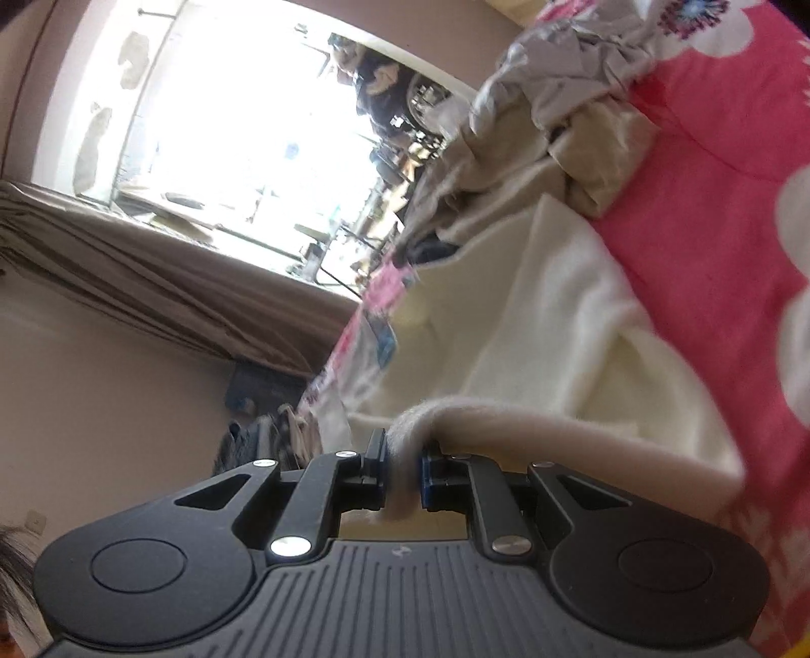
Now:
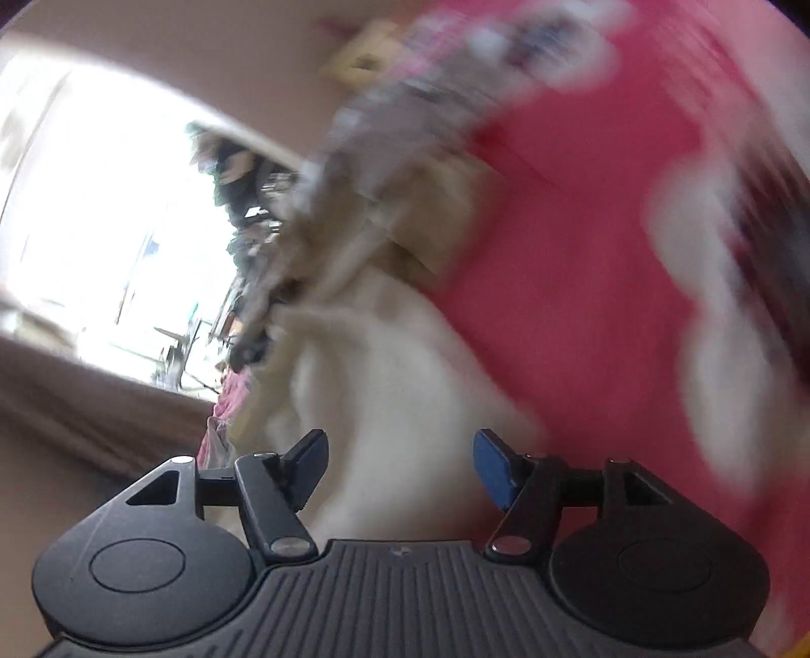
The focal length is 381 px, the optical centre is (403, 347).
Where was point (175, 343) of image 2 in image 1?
[314, 241]
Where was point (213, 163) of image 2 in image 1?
[360, 74]
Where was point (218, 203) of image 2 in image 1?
[361, 111]
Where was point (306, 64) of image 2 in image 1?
out of view
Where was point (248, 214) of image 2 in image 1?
[393, 123]
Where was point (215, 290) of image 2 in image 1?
[356, 194]
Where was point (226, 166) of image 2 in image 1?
[374, 77]
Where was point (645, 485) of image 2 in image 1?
on the gripper
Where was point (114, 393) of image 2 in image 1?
[248, 286]
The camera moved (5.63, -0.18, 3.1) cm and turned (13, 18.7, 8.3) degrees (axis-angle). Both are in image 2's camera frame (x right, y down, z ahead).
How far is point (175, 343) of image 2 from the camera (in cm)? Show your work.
Same point in image 1: (314, 241)
Lens distortion: too large to triangulate
Depth by eye: about 197.3 cm
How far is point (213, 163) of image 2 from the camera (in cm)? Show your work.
Same point in image 1: (360, 74)
Lens distortion: too large to triangulate
Depth by eye: about 166.1 cm
